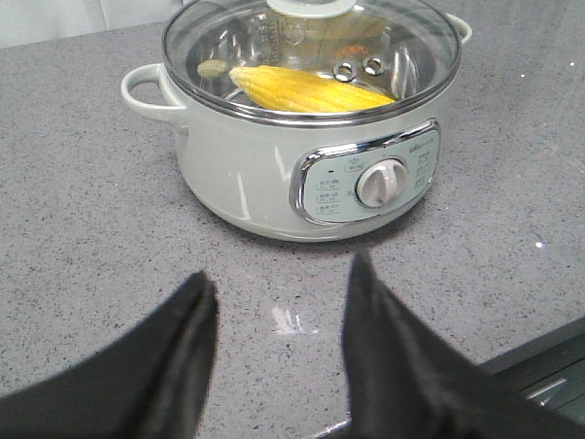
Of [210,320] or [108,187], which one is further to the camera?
[108,187]

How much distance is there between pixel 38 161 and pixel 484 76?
531 millimetres

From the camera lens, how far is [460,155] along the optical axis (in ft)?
1.613

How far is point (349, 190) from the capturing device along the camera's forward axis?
0.334 meters

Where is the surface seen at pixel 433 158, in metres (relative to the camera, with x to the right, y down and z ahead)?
(0.107, -0.046, 0.362)

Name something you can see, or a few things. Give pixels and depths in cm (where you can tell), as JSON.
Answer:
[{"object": "glass lid", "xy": [312, 47]}, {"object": "yellow corn", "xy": [303, 90], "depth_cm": 41.1}]

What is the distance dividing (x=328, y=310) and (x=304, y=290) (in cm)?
2.5

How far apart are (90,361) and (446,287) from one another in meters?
0.338

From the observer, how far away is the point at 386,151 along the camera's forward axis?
32.1cm

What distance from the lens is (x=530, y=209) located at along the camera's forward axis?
43.8 centimetres

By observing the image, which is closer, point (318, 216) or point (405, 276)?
point (318, 216)

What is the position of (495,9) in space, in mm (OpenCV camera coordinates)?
(318, -330, 743)

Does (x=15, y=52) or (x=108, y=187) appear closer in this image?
(x=108, y=187)

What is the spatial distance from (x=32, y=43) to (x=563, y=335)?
0.731m

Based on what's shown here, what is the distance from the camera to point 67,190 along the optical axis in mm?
459

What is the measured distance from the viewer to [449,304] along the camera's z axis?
36.8 cm

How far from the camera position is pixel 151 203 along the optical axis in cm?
44.6

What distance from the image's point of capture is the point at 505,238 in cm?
41.4
